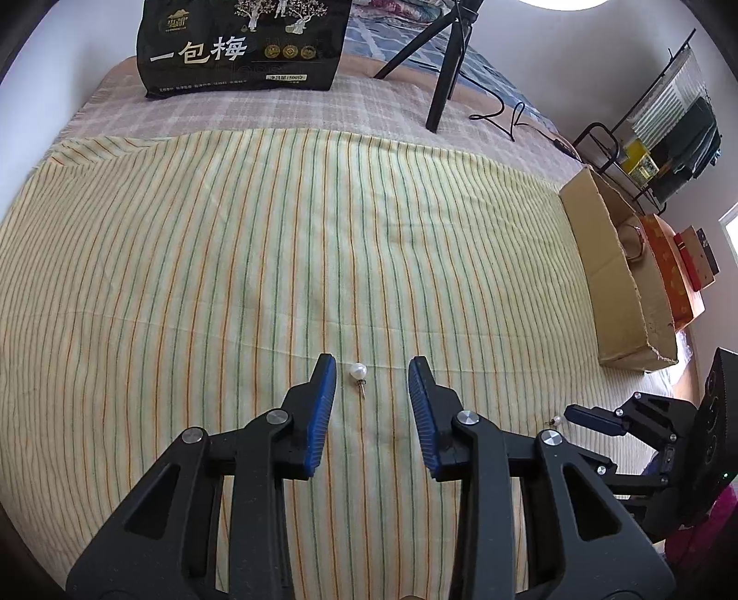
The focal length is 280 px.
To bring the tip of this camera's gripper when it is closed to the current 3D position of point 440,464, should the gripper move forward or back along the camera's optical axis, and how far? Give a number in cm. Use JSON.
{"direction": "back", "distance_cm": 6.6}

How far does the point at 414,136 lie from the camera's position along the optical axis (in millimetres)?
263

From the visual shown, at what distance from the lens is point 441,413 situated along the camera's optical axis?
81 millimetres

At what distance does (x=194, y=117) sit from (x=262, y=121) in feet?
0.233

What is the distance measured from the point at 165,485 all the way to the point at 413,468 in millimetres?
126

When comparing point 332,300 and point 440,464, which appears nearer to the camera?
point 440,464

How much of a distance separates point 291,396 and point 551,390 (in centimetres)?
19.7

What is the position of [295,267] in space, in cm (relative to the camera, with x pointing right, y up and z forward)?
(-4.3, 1.4, 16.2)

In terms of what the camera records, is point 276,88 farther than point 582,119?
No

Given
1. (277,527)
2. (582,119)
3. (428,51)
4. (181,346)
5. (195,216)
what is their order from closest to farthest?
(277,527) < (181,346) < (195,216) < (428,51) < (582,119)

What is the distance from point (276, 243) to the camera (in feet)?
0.540

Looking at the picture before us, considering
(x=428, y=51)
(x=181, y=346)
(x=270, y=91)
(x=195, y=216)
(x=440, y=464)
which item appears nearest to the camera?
(x=440, y=464)

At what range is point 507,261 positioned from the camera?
22.0 centimetres

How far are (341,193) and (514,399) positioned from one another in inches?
7.48

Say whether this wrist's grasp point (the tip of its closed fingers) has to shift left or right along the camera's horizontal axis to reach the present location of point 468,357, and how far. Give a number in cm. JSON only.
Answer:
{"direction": "right", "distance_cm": 6.3}

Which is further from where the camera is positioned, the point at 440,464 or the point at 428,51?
the point at 428,51

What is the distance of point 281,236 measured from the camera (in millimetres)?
167

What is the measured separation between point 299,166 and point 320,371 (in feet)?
0.523

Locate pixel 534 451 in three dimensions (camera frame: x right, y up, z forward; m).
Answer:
(0.048, -0.047, 0.063)

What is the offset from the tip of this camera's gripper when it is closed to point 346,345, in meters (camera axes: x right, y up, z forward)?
(-0.013, 0.006, 0.022)

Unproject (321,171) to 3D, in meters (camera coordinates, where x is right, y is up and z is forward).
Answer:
(-0.037, 0.090, 0.200)

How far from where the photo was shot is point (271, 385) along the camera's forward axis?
13.1cm

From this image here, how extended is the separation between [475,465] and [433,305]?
129mm

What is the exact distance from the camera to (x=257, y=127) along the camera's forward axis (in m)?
0.206

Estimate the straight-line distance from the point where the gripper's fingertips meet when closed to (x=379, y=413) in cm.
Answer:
3.2

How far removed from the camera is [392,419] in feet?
0.466

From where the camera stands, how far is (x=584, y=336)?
0.708 ft
